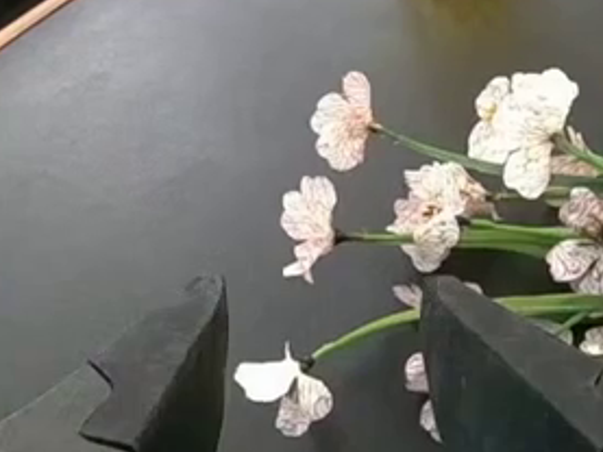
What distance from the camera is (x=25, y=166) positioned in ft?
1.062

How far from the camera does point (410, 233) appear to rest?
222 mm

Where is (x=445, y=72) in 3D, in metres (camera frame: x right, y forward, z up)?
(0.061, 0.301, 0.066)

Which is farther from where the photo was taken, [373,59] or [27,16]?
[27,16]

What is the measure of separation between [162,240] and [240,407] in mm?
81

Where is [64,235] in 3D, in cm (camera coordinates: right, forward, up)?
(-9.9, 29.1, -0.4)

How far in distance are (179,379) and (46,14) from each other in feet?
1.268

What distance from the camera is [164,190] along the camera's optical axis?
0.295 m

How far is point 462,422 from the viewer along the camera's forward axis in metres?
0.090

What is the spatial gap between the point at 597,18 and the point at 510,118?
13.7cm

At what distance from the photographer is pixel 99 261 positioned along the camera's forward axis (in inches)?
10.91

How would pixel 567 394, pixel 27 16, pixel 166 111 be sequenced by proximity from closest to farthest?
1. pixel 567 394
2. pixel 166 111
3. pixel 27 16

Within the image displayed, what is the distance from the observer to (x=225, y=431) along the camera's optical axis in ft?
0.732

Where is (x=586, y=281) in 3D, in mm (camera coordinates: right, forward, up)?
(77, 196, -15)

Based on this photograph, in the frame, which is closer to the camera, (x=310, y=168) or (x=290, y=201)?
(x=290, y=201)

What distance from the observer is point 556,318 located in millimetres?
198

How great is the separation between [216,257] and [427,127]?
0.099m

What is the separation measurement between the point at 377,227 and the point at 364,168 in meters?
0.030

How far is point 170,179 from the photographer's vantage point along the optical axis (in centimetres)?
29.7

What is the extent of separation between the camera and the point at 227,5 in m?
0.370

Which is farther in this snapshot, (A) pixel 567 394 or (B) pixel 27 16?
(B) pixel 27 16

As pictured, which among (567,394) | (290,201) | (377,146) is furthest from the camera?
(377,146)

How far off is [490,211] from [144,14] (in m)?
0.244
